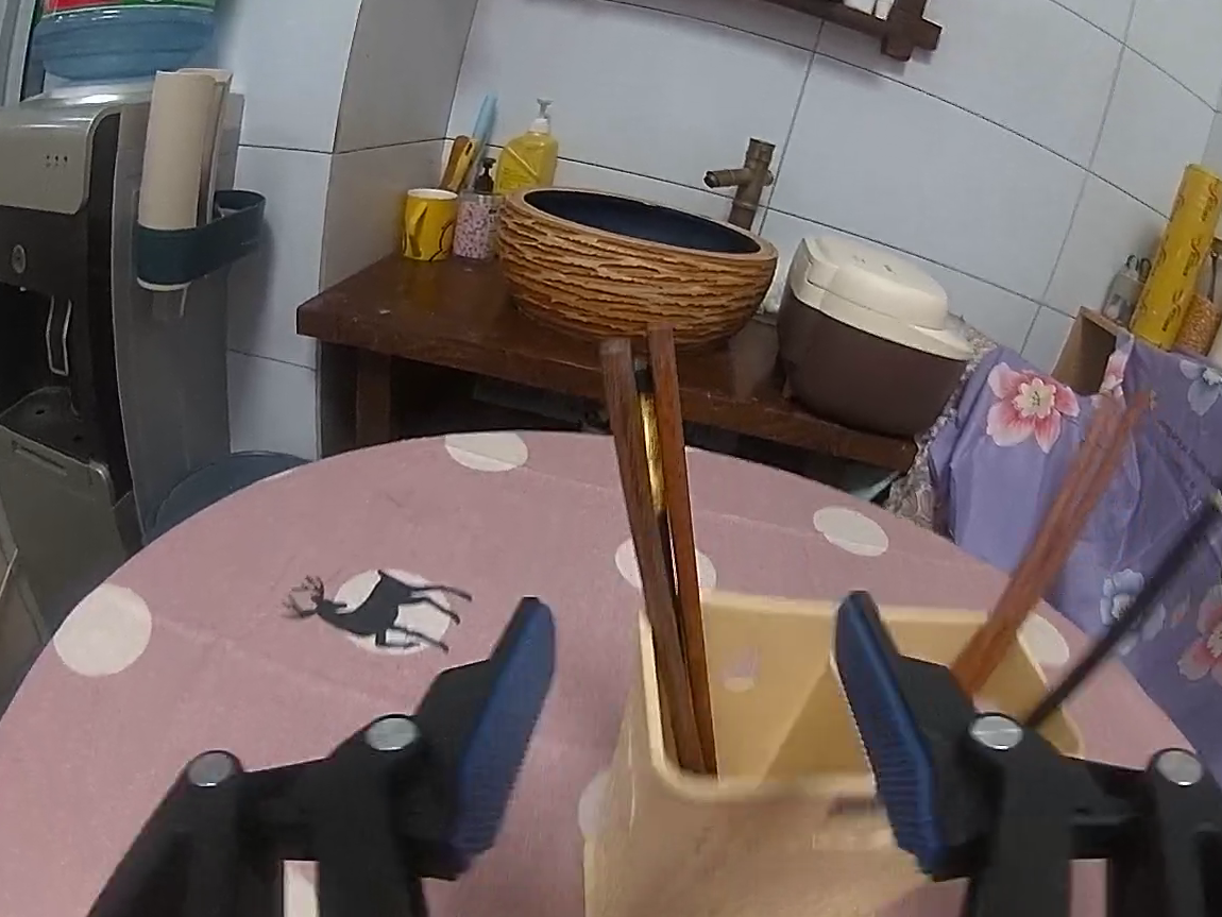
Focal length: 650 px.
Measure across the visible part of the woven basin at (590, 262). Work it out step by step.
Physical span ~ 34.2 cm
Opposite edges: (498, 248), (765, 292)
Span in the image = sqrt((765 - 498)**2 + (292 - 248)**2) = 271 px
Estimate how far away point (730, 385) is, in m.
0.784
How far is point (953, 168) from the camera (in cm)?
105.0
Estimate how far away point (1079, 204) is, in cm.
107.1
